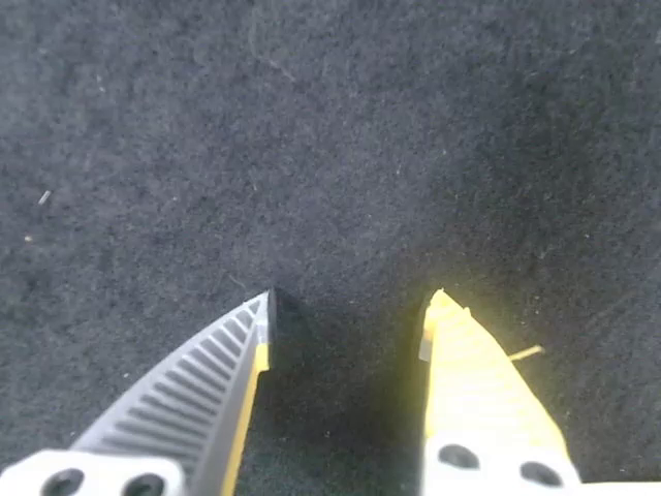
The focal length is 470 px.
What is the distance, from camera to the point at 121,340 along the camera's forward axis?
0.409 ft

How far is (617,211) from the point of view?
0.131 meters

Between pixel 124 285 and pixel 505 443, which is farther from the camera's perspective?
pixel 124 285

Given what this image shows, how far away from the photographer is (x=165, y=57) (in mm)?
110

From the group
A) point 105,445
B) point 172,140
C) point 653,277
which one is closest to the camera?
point 105,445

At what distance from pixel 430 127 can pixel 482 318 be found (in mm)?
56

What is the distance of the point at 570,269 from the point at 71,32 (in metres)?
0.141

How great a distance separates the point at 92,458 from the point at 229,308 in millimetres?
62

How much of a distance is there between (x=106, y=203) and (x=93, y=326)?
0.108ft

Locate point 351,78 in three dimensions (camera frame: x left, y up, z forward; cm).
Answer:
(-0.8, 4.0, 11.5)

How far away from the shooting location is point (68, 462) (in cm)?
6.4

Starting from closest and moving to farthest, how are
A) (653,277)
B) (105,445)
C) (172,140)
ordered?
(105,445), (172,140), (653,277)

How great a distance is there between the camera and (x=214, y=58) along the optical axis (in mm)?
111

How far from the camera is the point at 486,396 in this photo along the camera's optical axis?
8.8cm

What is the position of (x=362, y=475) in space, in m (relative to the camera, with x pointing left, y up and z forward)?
(-0.013, -0.070, 0.142)

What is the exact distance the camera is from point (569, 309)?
0.136 m

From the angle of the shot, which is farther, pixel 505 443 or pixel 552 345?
pixel 552 345

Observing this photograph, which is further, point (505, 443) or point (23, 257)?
point (23, 257)

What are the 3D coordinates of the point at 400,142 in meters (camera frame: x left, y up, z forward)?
(-0.021, 0.025, 0.120)

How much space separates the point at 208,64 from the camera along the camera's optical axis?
111 millimetres

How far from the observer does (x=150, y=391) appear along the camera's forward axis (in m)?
0.084

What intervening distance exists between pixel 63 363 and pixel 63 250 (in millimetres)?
31
